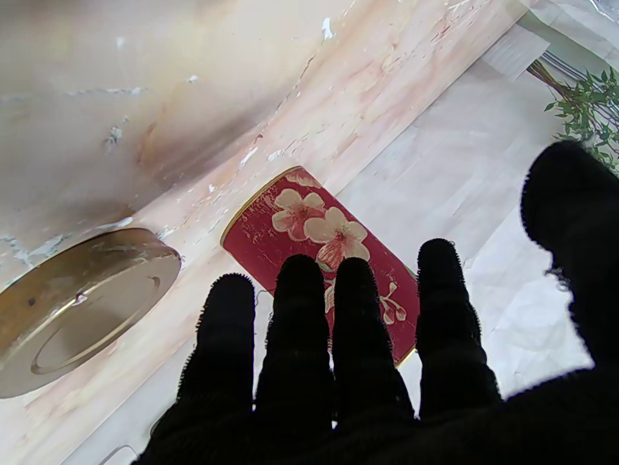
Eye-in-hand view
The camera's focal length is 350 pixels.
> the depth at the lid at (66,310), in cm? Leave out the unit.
14.7
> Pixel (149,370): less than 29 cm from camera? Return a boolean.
False
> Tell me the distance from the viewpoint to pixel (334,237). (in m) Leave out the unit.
0.274
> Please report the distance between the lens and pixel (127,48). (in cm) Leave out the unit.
10.4
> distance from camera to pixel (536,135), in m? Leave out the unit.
0.682
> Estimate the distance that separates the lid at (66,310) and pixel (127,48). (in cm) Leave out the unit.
10.2
